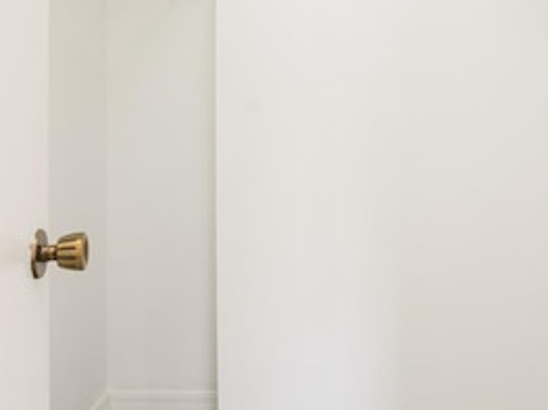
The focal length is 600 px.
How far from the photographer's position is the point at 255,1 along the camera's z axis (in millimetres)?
1844

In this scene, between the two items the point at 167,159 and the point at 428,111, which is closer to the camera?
the point at 428,111

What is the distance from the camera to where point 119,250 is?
8.33 ft

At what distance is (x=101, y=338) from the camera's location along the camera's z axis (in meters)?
2.53

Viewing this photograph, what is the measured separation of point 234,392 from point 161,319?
0.67 metres

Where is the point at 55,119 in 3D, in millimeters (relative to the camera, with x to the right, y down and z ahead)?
(-704, -290, 2026)

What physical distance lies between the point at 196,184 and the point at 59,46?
75cm

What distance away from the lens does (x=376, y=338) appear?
6.38ft

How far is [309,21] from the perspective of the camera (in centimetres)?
184

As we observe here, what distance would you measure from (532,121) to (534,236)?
37 centimetres

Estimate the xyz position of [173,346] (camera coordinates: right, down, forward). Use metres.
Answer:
(-0.39, 0.56, 2.58)

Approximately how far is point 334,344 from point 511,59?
1.07 metres

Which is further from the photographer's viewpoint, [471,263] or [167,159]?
[167,159]

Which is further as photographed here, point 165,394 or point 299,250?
point 165,394

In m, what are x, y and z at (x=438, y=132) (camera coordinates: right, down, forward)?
(0.53, -0.24, 1.85)

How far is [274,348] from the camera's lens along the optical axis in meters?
1.98

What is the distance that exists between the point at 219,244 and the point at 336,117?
0.55 metres

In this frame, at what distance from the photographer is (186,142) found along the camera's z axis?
2462 millimetres

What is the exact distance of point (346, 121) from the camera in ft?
6.15

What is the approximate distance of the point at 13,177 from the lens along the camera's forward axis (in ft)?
2.38

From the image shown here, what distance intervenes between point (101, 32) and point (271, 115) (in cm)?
90
